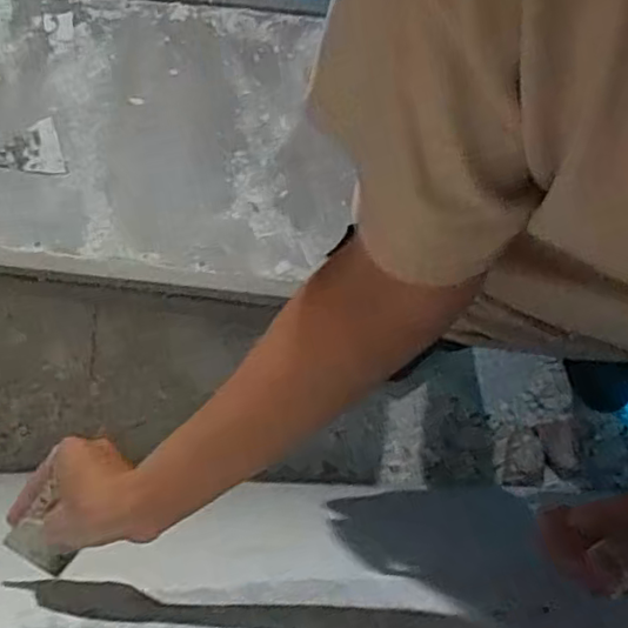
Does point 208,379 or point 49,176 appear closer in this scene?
point 49,176

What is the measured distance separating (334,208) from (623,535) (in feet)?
2.188

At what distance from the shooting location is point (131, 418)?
4.516 feet

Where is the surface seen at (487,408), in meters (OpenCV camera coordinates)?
(0.320, 0.173, 1.363)

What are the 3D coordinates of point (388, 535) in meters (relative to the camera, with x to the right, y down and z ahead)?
(0.128, 0.378, 1.279)

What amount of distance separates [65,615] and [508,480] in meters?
0.996

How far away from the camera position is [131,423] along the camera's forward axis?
1377 mm

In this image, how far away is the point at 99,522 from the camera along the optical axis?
466 mm

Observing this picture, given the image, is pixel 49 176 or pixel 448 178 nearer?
pixel 448 178

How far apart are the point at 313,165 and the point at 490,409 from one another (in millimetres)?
596

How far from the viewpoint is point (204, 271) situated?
100.4 cm

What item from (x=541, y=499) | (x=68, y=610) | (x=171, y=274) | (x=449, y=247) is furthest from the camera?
(x=541, y=499)

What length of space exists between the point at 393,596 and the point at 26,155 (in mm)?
796

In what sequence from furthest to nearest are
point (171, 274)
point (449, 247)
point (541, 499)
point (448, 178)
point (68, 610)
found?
point (541, 499) > point (171, 274) > point (68, 610) > point (449, 247) > point (448, 178)

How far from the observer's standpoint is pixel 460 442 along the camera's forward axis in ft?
4.443

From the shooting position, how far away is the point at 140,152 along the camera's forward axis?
103.2 cm

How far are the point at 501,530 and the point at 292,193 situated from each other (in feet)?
2.255

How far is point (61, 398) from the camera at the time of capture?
4.470 ft

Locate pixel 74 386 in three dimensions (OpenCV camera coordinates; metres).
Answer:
(-0.449, 0.134, 1.360)

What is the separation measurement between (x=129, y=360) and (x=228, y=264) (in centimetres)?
46.2

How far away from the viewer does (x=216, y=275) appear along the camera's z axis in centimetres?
100.2

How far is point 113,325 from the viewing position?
137.6cm
